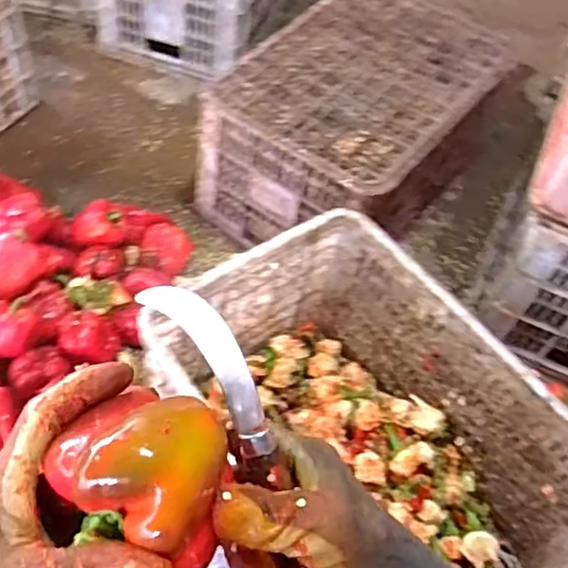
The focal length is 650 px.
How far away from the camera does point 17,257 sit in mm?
939

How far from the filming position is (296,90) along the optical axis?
1.067 metres

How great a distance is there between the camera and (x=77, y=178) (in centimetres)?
125.6

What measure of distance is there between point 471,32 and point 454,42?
0.191 ft

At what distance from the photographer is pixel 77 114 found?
1.347 metres

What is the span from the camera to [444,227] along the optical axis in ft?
4.170

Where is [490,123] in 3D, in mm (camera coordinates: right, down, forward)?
(446, -349, 1521)

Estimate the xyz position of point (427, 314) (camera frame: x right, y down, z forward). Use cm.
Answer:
(18.1, 4.3, 86.2)

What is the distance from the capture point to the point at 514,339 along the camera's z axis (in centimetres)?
108.7

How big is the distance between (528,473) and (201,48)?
41.72 inches

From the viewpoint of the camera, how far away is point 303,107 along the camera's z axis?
3.418 ft

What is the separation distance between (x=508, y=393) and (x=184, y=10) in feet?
3.313

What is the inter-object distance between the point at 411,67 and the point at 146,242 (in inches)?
21.24

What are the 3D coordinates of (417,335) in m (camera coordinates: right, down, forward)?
(0.177, 0.074, 0.902)

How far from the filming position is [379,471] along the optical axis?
0.879 metres

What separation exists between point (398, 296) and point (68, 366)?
0.474 m

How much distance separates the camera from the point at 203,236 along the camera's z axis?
1193 mm
